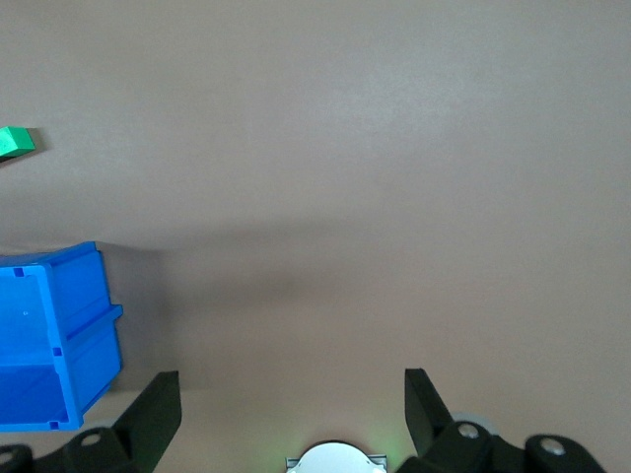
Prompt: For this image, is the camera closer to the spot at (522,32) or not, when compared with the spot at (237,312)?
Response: Yes

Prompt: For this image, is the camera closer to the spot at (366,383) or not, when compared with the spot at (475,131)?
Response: No

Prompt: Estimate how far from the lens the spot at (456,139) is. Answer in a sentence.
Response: It's roughly 566 millimeters from the lens.

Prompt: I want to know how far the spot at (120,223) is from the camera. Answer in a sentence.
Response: The depth is 632 millimeters.

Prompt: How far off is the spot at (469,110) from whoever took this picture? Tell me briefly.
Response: About 556 millimeters from the camera.

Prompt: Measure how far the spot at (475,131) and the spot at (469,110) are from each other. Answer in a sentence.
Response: I'd say 31 millimeters.

